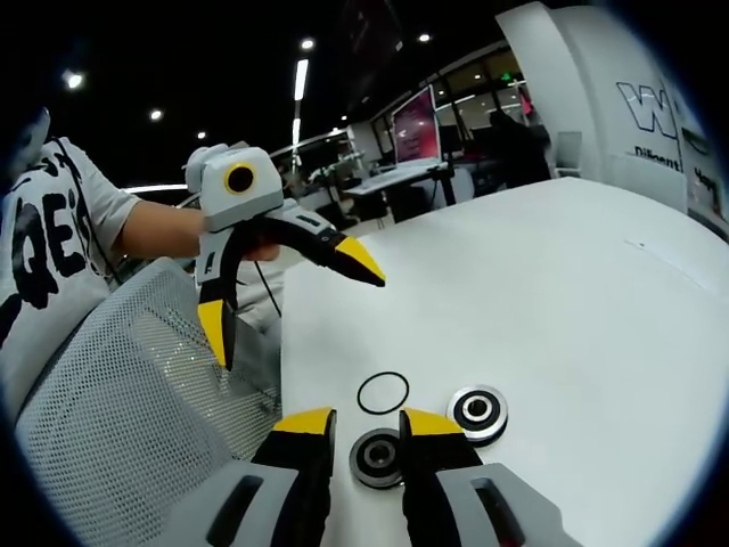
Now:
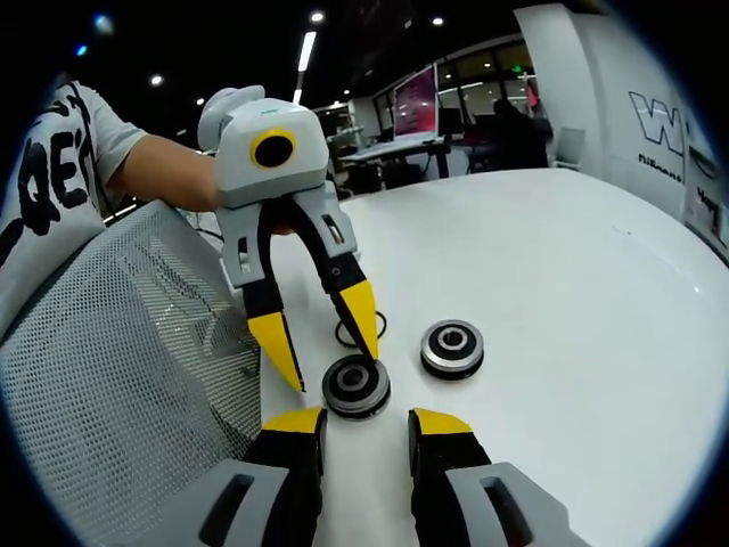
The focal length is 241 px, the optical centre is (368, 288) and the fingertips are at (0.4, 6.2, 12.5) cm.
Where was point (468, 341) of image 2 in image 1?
[492, 408]
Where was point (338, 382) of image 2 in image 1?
[365, 458]
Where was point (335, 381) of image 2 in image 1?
[362, 456]
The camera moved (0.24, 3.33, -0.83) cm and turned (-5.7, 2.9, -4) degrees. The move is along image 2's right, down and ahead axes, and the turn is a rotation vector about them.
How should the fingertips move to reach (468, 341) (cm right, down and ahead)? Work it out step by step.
Match in image 1: (492, 408)
Lens distortion: too large to triangulate
Estimated depth ≈ 14.4 cm
Right of the camera ≈ 6.5 cm
Down from the camera ≈ 3.4 cm
From the fingertips = (right, down, depth) - fingertips = (6.5, 3.4, 14.4) - (0.4, 6.2, 12.5) = (6.1, -2.8, 1.9) cm
Would the fingertips close on that exact spot? no
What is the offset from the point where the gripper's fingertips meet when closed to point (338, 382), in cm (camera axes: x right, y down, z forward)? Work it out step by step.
Match in image 1: (365, 458)
Lens distortion: too large to triangulate
Estimated depth ≈ 13.9 cm
Right of the camera ≈ -1.8 cm
Down from the camera ≈ 5.7 cm
From the fingertips = (right, down, depth) - fingertips = (-1.8, 5.7, 13.9) - (0.4, 6.2, 12.5) = (-2.2, -0.5, 1.4) cm
Would the fingertips close on that exact spot? maybe
